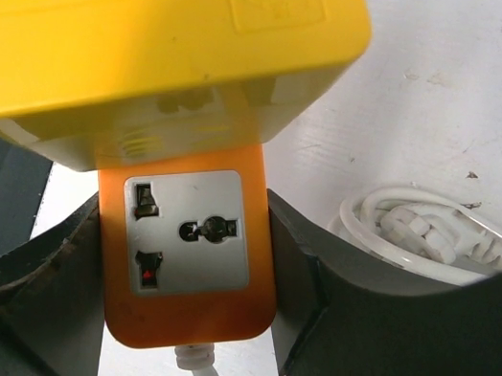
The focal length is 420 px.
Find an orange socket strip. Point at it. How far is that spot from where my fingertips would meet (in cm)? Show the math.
Where the fingertips would meet: pixel (188, 199), depth ≈ 14.9 cm
Orange socket strip: pixel (156, 320), depth ≈ 11.8 cm
Forward = object depth − fingertip depth = 11.8 − 14.9 = -3.1 cm
Right of the fingertips ≈ -0.9 cm
Down from the fingertips ≈ 3.1 cm
Straight-line distance = √(forward² + right² + down²) = √((-3.1)² + (-0.9)² + 3.1²) = 4.5 cm
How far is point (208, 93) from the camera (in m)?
0.068
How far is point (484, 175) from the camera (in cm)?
21.4
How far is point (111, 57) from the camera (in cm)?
6.3
